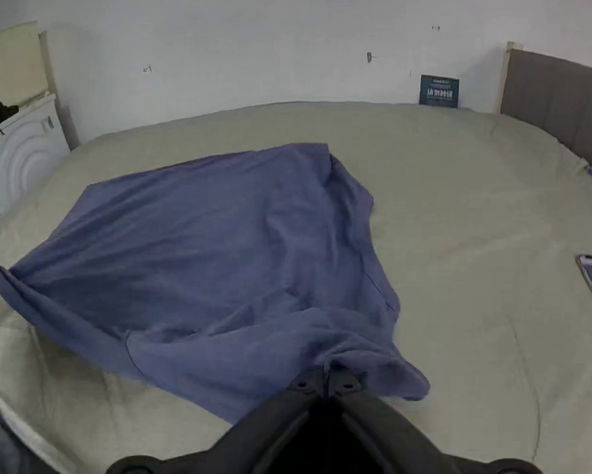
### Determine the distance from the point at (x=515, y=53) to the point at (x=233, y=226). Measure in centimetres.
120.5

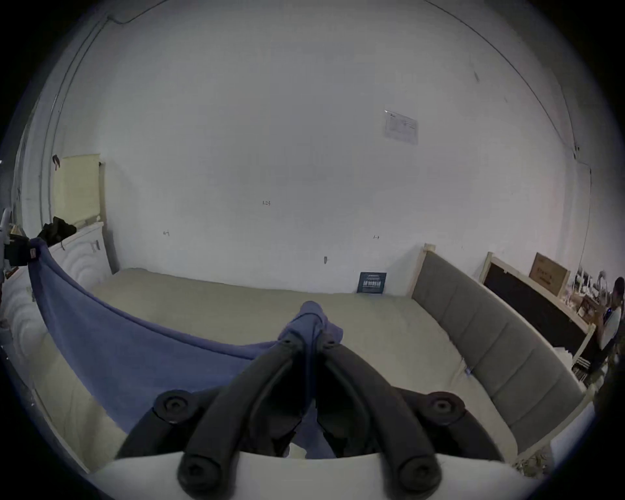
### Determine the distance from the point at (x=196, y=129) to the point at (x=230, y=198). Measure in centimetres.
44.3

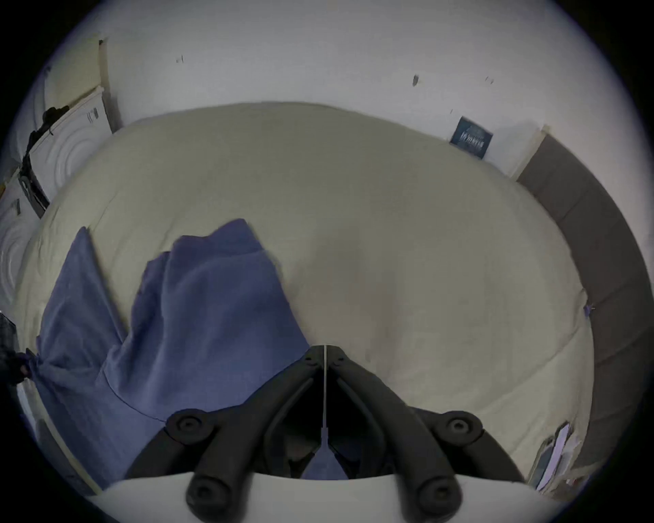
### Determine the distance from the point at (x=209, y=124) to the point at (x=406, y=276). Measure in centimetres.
52.9

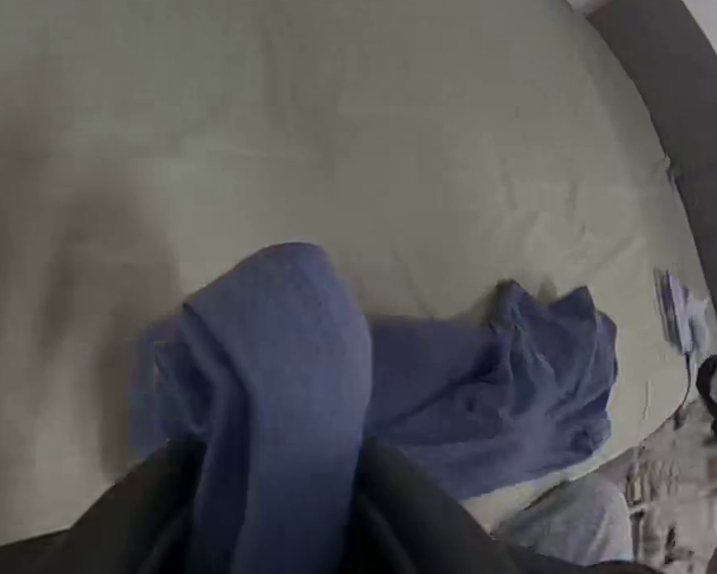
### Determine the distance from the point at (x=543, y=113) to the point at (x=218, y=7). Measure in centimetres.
51.1

